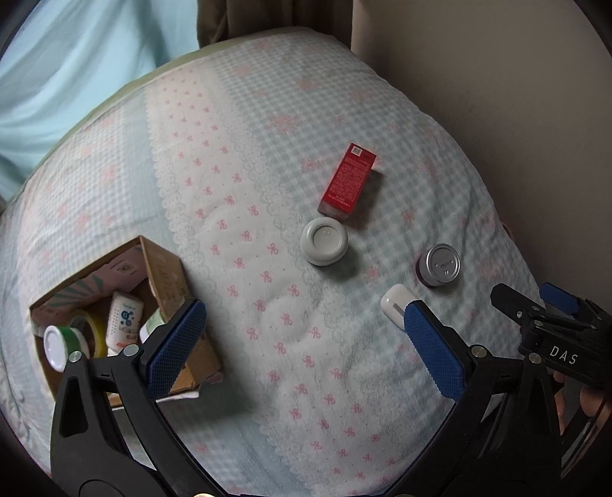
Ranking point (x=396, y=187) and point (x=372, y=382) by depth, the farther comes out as point (x=396, y=187).
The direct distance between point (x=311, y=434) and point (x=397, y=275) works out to 24 cm.
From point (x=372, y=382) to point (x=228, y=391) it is 18 cm.
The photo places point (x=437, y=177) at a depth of 34 cm.
